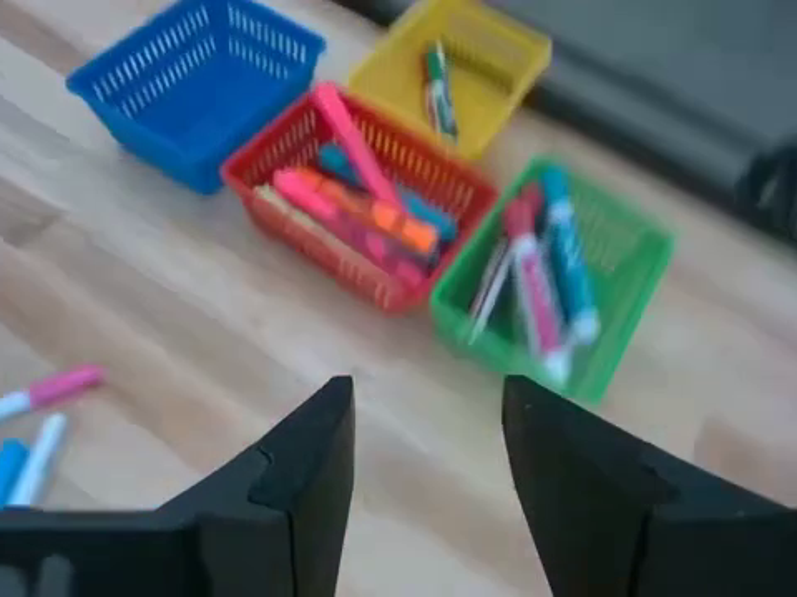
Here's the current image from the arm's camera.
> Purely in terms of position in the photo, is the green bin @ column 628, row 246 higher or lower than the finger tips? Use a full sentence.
The green bin @ column 628, row 246 is higher in the photo.
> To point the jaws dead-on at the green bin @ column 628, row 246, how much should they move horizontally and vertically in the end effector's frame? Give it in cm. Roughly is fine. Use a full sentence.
Aligning the claw with the green bin @ column 628, row 246 in the gripper's own frame takes 17 cm right and 4 cm down.
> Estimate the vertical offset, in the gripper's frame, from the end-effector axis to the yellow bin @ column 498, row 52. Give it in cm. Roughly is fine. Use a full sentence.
In the eye-in-hand camera, the up/down gap between the gripper's aim and the yellow bin @ column 498, row 52 is 9 cm up.
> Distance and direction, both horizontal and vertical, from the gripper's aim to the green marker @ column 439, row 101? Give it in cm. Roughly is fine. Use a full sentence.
Aligning the claw with the green marker @ column 439, row 101 in the end effector's frame takes 4 cm right and 5 cm up.
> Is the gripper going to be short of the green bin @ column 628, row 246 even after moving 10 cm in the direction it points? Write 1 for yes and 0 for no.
1
